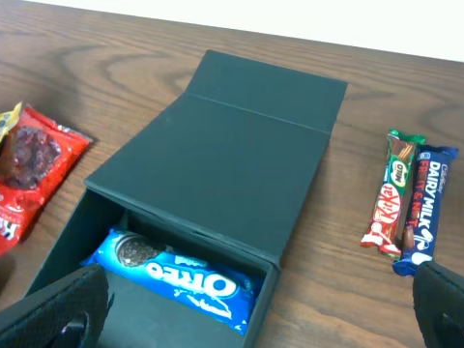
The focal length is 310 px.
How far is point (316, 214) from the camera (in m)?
0.34
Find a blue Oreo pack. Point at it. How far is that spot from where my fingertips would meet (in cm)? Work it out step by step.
Where the fingertips would meet: pixel (255, 287), depth ≈ 9.5 cm
Blue Oreo pack: pixel (204, 285), depth ≈ 29.2 cm
Ahead = object depth - fingertip depth = 29.2 - 9.5 = 19.7 cm
Right of the fingertips ≈ -4.8 cm
Down from the fingertips ≈ 7.1 cm
Straight-line distance = √(ahead² + right² + down²) = √(19.7² + (-4.8)² + 7.1²) = 21.5 cm
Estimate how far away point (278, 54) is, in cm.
42.6
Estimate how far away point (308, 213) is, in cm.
34.4
